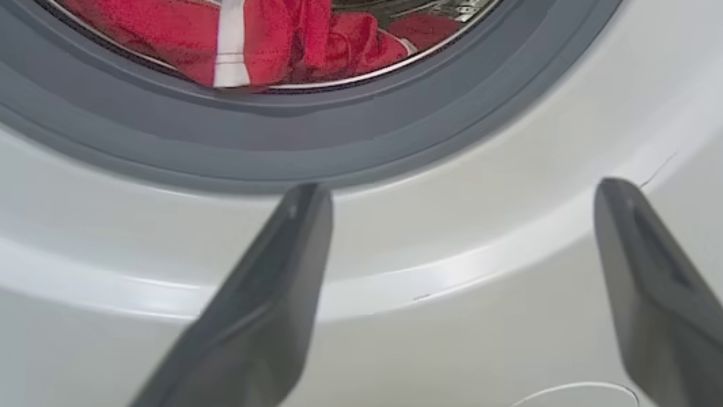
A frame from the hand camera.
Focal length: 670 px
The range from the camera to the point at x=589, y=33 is 28.5 centimeters.
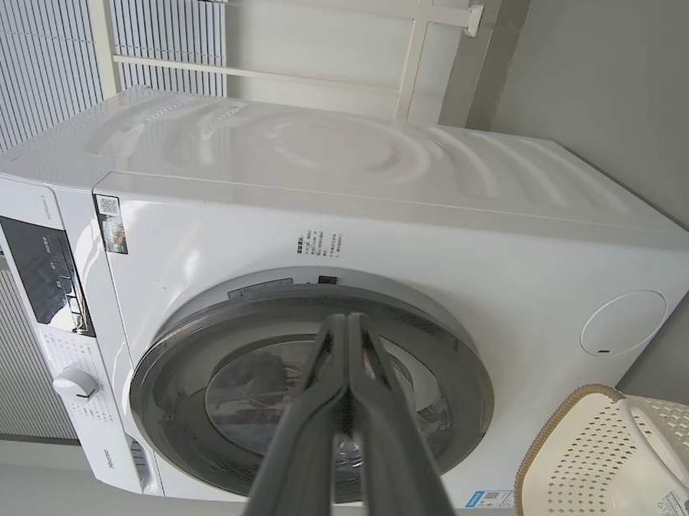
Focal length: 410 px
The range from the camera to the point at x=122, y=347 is 50.6 centimeters.
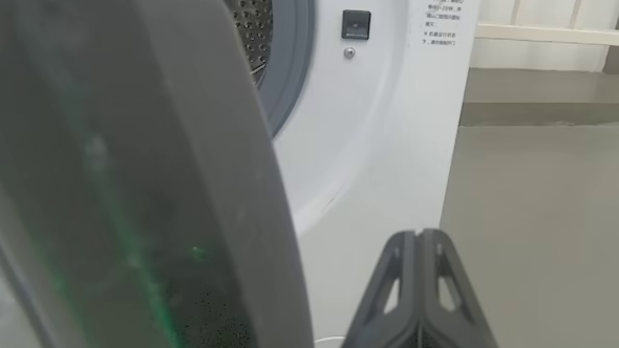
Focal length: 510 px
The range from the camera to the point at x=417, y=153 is 45.0 centimeters.
